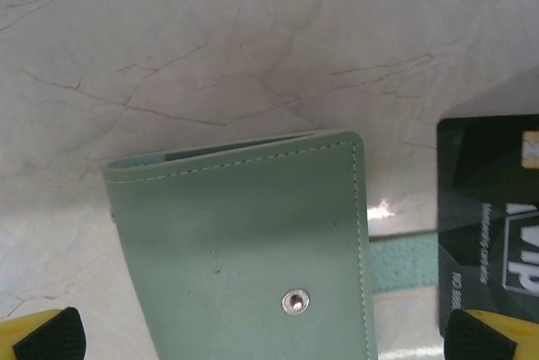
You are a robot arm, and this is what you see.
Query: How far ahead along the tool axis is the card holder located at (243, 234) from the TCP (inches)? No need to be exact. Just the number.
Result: 1
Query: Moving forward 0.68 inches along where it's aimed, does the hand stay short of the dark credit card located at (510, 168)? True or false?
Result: true
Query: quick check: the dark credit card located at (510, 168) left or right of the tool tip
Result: right
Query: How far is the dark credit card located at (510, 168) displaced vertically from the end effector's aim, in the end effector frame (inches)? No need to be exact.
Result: 1 up
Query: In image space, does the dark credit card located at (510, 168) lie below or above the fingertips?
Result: above
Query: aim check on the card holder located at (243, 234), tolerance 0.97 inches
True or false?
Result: true
